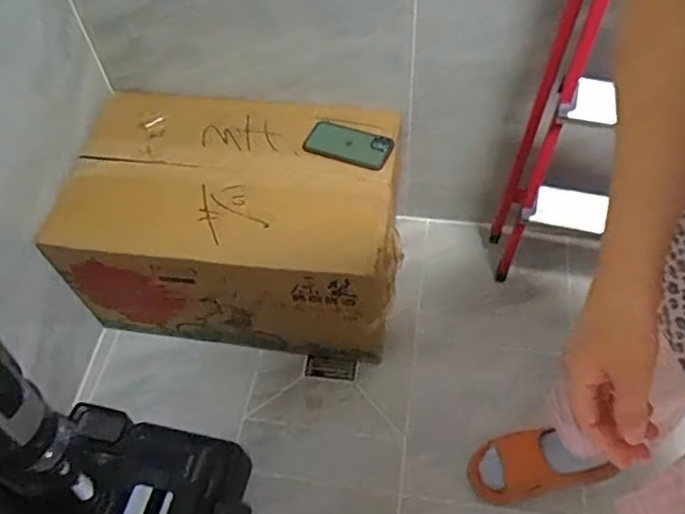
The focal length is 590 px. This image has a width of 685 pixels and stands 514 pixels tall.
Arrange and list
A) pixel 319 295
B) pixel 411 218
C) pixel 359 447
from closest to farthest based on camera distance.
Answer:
1. pixel 319 295
2. pixel 359 447
3. pixel 411 218

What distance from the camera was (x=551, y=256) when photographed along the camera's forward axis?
1.203 meters

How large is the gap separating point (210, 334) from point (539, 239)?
0.683 meters

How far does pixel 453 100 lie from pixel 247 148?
1.246 ft

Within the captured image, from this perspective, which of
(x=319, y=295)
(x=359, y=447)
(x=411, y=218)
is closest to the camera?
(x=319, y=295)

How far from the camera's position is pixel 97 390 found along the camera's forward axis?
3.474ft

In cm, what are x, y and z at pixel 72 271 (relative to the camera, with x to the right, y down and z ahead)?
(-45.4, 2.5, 99.0)

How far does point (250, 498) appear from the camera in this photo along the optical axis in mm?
975

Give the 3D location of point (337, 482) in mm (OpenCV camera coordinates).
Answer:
(-8, 385, 1003)

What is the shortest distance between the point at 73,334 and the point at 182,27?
1.878 ft

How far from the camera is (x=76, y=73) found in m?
1.023

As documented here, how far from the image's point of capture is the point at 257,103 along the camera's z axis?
1123 mm

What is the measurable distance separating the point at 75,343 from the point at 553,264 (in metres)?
0.929

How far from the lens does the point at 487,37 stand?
0.962 meters

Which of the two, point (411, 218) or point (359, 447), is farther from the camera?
point (411, 218)

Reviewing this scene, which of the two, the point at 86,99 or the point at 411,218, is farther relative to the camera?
the point at 411,218

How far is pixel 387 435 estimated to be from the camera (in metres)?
1.050

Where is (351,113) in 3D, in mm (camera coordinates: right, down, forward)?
(16, -265, 1087)

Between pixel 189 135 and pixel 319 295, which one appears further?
pixel 189 135

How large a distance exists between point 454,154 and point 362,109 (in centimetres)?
20.4

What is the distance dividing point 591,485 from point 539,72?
688mm

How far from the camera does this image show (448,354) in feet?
3.678

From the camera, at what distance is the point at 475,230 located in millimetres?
1267
